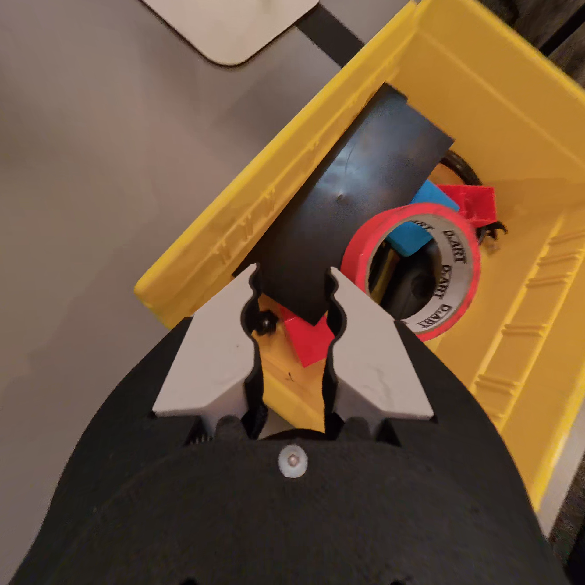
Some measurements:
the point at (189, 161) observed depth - 22.7 cm.
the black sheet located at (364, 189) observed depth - 18.9 cm.
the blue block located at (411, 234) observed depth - 19.2 cm.
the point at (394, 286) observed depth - 20.9 cm.
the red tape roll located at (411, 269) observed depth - 20.6 cm.
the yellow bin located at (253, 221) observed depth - 16.1 cm.
